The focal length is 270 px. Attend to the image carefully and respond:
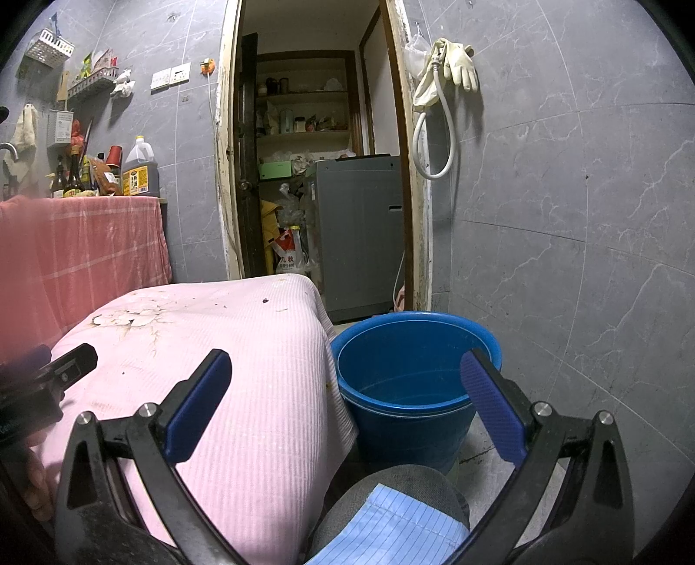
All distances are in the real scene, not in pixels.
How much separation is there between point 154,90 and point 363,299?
1.398 meters

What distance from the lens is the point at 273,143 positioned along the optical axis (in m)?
1.903

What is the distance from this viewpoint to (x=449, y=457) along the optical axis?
33.3 centimetres

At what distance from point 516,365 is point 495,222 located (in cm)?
43.8

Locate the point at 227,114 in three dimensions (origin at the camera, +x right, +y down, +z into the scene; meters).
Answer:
(-0.403, -0.565, 0.749)

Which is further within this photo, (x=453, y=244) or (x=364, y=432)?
(x=453, y=244)

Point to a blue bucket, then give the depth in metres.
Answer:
(404,430), 0.280 metres

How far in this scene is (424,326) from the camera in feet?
1.583

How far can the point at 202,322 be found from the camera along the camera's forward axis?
30.5cm

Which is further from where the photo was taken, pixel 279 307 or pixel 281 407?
pixel 279 307

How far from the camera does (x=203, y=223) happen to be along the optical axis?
81.6cm

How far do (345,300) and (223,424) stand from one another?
122.4 cm

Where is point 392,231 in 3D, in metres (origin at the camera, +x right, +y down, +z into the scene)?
(0.252, -0.228, 1.332)

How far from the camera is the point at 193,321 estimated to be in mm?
307

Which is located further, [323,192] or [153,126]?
[323,192]

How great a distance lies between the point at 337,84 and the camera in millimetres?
1835

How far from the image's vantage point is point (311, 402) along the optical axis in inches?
8.80

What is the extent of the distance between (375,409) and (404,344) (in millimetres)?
239
